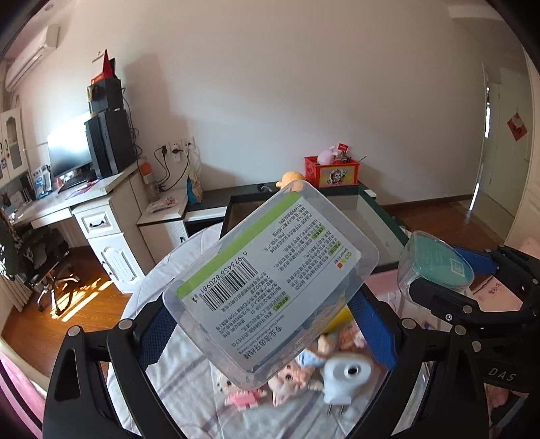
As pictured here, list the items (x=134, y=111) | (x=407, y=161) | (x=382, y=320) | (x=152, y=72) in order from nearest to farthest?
1. (x=382, y=320)
2. (x=152, y=72)
3. (x=134, y=111)
4. (x=407, y=161)

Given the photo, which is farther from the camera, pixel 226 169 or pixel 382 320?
pixel 226 169

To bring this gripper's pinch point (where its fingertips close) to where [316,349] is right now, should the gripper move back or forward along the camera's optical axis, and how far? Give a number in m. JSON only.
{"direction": "forward", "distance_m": 0.030}

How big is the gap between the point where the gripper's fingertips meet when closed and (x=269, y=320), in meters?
0.056

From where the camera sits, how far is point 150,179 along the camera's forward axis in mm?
1191

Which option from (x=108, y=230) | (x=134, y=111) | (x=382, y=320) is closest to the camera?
(x=382, y=320)

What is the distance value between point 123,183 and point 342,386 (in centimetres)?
123.0

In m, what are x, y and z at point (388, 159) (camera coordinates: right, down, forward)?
(1.064, -0.541, 1.500)

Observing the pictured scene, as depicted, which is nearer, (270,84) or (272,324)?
(272,324)

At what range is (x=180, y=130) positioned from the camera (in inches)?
46.55

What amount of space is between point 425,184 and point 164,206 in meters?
2.372

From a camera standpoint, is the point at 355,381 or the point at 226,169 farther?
the point at 226,169

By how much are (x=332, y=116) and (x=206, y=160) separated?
3.064 feet

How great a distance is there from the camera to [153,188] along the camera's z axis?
1236 millimetres

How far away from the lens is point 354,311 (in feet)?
0.315

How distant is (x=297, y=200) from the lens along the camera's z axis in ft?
0.319

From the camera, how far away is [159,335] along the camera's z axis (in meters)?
0.075

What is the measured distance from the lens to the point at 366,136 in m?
1.379

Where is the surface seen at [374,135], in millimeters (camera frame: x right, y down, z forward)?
(866, -688, 1380)

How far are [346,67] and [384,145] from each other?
27.93 inches

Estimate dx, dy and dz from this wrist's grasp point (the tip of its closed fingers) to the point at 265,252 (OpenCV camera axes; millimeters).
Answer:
(1, -22, -44)

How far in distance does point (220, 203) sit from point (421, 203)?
205.8 cm

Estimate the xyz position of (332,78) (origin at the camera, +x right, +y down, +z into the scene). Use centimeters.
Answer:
(46.9, -99.7, 113.6)

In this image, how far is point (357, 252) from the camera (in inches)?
3.52

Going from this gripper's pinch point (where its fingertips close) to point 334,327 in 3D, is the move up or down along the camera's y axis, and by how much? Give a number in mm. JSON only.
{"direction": "down", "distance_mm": 77}

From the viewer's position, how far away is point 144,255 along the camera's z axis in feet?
3.599

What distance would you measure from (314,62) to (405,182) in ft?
4.472
